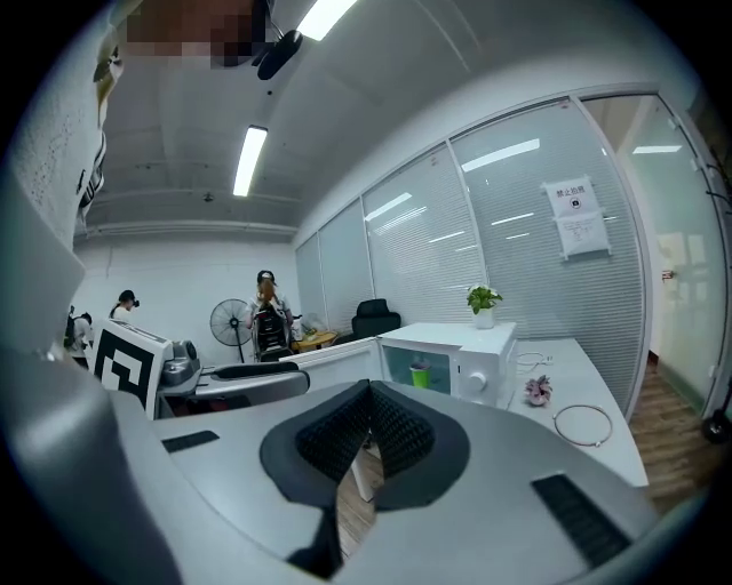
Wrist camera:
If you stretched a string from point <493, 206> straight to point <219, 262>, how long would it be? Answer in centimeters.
417.2 centimeters
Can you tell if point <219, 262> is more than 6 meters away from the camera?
no
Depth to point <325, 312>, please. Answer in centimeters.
275.9 centimeters
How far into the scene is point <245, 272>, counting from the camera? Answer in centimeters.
302.1 centimeters
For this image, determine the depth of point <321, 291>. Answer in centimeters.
279.2 centimeters
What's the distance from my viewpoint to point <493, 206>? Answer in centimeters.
99.2 centimeters
